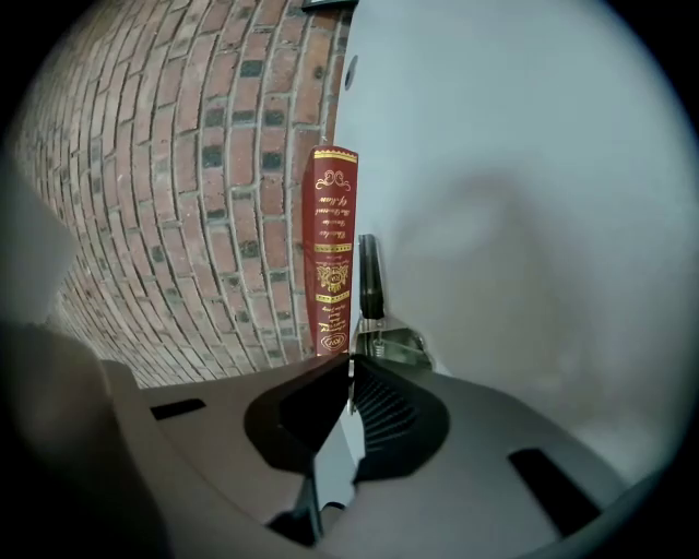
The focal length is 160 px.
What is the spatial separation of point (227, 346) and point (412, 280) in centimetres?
56.0

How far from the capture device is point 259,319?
15.84 inches

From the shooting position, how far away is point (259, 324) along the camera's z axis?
0.411 metres

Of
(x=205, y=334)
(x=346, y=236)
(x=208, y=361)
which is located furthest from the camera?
(x=208, y=361)

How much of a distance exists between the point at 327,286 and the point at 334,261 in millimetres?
30

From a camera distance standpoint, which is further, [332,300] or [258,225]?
[258,225]

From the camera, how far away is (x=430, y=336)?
9.2 cm

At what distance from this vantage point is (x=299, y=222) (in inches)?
12.57

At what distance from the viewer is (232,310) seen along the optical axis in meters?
0.364

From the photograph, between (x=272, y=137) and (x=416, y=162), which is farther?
(x=272, y=137)

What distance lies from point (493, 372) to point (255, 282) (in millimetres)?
412

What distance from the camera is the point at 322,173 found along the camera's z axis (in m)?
0.141

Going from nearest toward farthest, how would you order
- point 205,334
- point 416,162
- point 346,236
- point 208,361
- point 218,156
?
point 416,162, point 346,236, point 218,156, point 205,334, point 208,361

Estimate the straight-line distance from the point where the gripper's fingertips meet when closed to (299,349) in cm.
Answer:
47.1

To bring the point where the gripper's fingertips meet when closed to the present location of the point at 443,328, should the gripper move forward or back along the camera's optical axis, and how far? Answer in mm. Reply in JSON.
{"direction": "back", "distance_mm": 31}

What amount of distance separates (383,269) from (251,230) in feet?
0.959

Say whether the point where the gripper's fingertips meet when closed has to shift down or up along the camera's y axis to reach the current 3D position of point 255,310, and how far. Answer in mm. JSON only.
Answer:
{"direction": "down", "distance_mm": 33}

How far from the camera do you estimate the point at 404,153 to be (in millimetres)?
90

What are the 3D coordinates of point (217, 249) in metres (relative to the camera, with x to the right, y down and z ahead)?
(-0.278, -0.058, 0.288)

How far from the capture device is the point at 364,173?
0.146 meters

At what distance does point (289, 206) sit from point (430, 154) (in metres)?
0.289

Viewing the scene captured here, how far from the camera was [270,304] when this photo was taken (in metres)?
0.391

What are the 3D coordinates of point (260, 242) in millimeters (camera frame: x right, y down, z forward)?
(-187, -72, 314)

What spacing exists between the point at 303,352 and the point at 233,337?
0.743 ft

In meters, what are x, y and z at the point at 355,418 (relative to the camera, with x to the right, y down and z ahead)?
(0.009, 0.271, 0.258)

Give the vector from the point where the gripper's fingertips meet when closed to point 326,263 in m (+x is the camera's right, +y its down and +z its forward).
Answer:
(-0.019, -0.067, 0.065)

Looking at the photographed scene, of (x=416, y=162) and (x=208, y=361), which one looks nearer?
(x=416, y=162)
